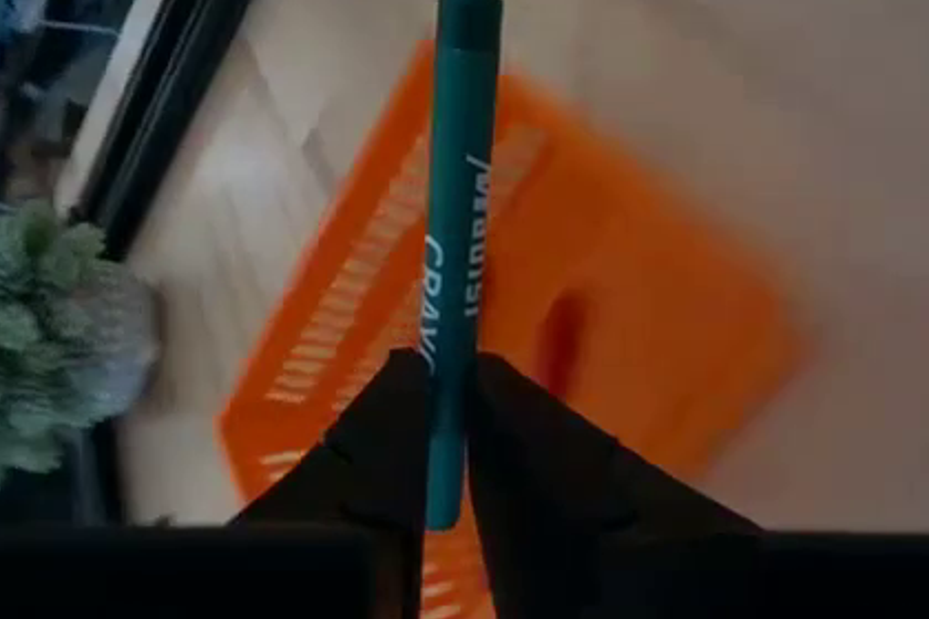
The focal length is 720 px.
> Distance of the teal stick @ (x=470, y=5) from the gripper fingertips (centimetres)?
5.6 cm
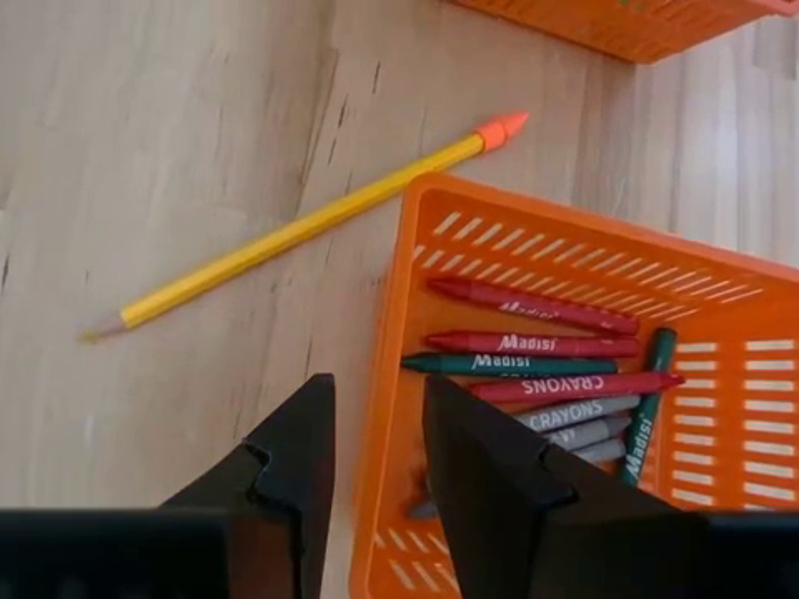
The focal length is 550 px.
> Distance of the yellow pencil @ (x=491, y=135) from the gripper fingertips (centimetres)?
14.1 cm
